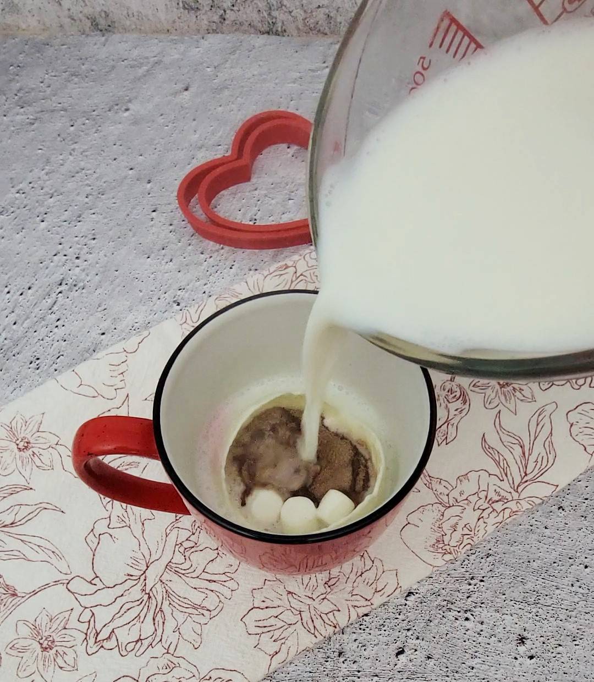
Give me the width of the red heart-shaped cookie cutter, please. No need to be exact. roughly 73 mm
Could you tell me the width of the white marshmallow located at (x=264, y=506)? No need to be exact. roughly 14 mm
How wide is the black mug rim located at (x=265, y=534), so I know how far to open the claw? No need to be exact. roughly 91 mm
